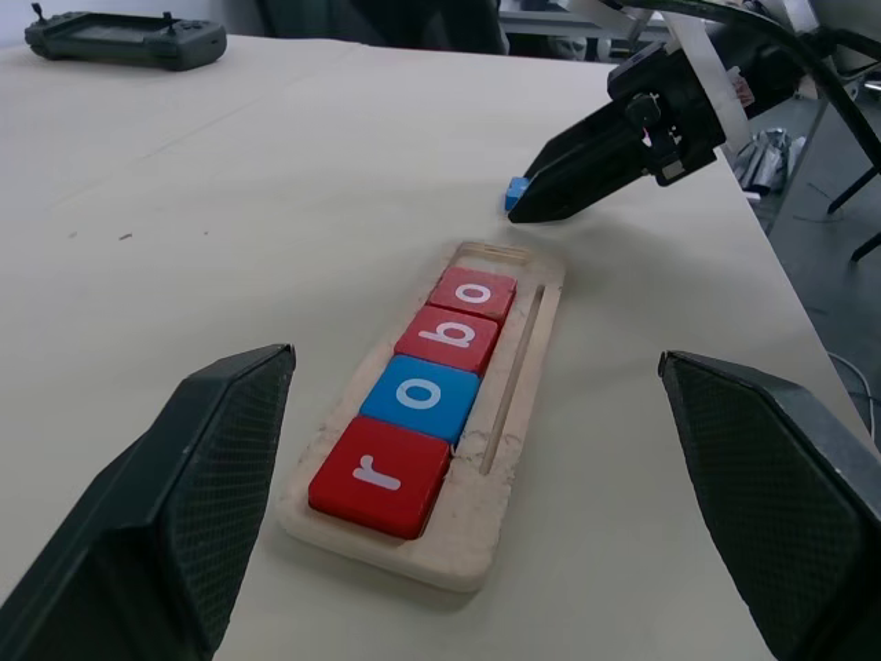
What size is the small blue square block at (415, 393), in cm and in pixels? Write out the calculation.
Real size: about 3.4 cm
Edge pixels: (378, 381), (469, 411)
Apparent size = sqrt((469 - 378)^2 + (411 - 381)^2) = 96 px
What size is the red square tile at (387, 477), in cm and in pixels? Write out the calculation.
Real size: about 3.5 cm
Edge pixels: (326, 457), (437, 494)
Apparent size = sqrt((437 - 326)^2 + (494 - 457)^2) = 117 px
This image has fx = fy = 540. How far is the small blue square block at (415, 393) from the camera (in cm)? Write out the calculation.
Distance from the camera = focal length * real size / apparent size = 540 * 3.4 / 96 = 19.1 cm
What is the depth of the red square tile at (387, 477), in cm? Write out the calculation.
Distance from the camera = focal length * real size / apparent size = 540 * 3.5 / 117 = 16.2 cm
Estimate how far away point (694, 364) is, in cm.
9.1
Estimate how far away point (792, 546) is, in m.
0.07
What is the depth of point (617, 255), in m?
0.29
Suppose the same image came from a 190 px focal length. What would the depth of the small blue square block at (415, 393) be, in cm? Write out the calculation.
Distance from the camera = focal length * real size / apparent size = 190 * 3.4 / 96 = 6.7 cm
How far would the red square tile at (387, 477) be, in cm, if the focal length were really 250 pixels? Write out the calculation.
Distance from the camera = focal length * real size / apparent size = 250 * 3.5 / 117 = 7.5 cm
